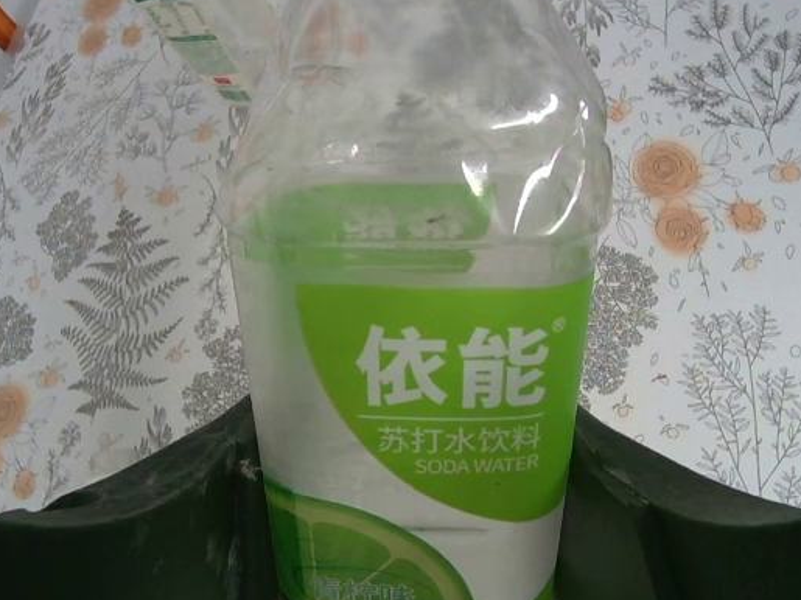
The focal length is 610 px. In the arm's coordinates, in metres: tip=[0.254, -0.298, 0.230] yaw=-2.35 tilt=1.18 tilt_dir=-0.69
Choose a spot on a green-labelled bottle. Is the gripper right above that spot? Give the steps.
Green-labelled bottle: at (430, 372)
Where the gripper would land: (412, 387)
Gap right in the image ≈ 0.018 m
Gap up in the image ≈ -0.009 m, ignoring height (the point only appears above the landing spot because of the viewpoint)
Image right, in the arm's axes = (cos(yaw), sin(yaw)) = (cos(-2.35), sin(-2.35)) = (-0.703, -0.711)
Image up, in the arm's axes = (-sin(yaw), cos(yaw)) = (0.711, -0.703)
Move = gap right × image right + gap up × image up = 0.018 × (-0.703, -0.711) + (-0.009) × (0.711, -0.703) = (-0.019, -0.006) m
Goal = tip + move = (0.254, -0.298) + (-0.019, -0.006) = (0.235, -0.304) m
Length of the move = √((-0.019)² + (-0.006)²) = 0.01992 m
Lined up (within 0.02 m)? 0.01992 < 0.02, so yes
